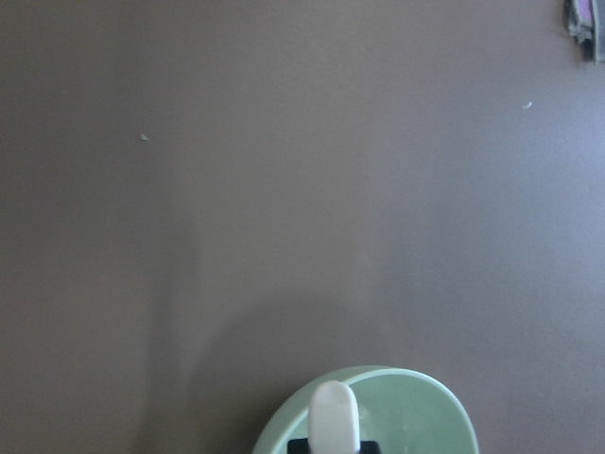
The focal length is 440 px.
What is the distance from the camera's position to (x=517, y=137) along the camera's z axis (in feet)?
1.102

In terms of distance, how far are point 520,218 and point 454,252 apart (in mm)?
69

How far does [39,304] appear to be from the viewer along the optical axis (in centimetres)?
21.2

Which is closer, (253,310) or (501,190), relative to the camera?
(253,310)

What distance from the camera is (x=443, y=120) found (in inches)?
12.12

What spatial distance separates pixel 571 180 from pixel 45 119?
37.4 cm

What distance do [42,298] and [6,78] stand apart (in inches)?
4.18

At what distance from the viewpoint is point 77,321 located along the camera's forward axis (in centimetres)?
21.8

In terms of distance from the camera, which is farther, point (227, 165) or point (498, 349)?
point (498, 349)

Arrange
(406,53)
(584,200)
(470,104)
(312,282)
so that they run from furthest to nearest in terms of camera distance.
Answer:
(584,200)
(470,104)
(406,53)
(312,282)

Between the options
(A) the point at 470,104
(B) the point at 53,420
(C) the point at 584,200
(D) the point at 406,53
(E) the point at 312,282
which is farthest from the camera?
(C) the point at 584,200

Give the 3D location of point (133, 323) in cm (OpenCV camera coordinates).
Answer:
(-8.8, 4.9, 22.9)

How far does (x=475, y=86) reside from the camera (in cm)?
32.1

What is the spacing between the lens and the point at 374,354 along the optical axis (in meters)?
0.284

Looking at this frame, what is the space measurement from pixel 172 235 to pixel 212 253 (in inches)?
0.94

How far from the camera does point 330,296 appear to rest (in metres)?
0.272

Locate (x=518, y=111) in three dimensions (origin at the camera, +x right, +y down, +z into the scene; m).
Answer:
(0.165, -0.091, 0.337)

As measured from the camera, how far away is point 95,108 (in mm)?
221

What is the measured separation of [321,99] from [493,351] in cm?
21.9

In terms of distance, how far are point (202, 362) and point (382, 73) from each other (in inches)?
8.33

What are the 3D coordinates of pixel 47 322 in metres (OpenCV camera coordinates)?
(-0.124, 0.045, 0.214)

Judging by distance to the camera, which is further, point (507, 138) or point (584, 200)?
point (584, 200)

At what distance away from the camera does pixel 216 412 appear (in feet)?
0.803
